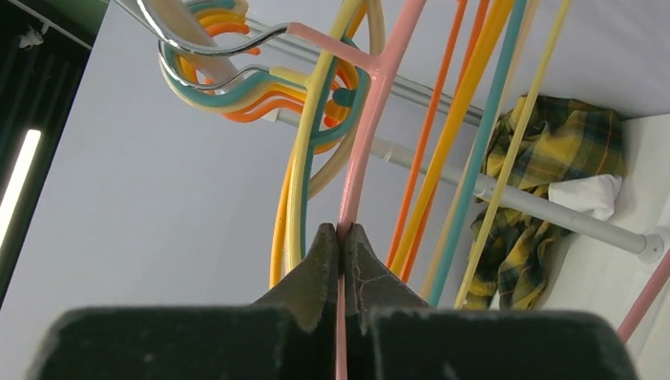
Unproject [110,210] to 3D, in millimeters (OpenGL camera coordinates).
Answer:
(-451, -41, -838)

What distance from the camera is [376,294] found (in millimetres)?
83

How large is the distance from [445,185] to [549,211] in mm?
425

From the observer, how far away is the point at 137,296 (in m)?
0.852

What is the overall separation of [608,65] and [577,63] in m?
0.037

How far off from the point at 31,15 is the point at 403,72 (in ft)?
6.949

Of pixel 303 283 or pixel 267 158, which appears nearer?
pixel 303 283

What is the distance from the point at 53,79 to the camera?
2.442 meters

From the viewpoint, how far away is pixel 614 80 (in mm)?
537

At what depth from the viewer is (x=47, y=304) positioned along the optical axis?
841 millimetres

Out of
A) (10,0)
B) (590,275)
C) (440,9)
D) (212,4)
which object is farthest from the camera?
(10,0)

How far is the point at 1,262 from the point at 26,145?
0.696 meters

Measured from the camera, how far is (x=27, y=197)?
2489mm

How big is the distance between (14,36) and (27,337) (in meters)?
1.936

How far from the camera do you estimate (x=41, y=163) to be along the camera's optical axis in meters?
2.532

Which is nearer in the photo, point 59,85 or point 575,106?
point 575,106

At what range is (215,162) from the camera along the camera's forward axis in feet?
2.780

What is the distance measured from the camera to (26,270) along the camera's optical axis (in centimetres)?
83.5

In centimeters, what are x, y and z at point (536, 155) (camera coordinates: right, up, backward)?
(31.7, 5.5, -63.6)

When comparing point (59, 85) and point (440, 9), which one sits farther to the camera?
point (59, 85)

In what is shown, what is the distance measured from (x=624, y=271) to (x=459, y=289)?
1.237 feet

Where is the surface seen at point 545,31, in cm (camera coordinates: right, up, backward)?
(25.1, 18.9, -47.9)

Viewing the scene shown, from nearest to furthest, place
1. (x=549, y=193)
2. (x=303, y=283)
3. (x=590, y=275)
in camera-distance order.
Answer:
(x=303, y=283), (x=590, y=275), (x=549, y=193)
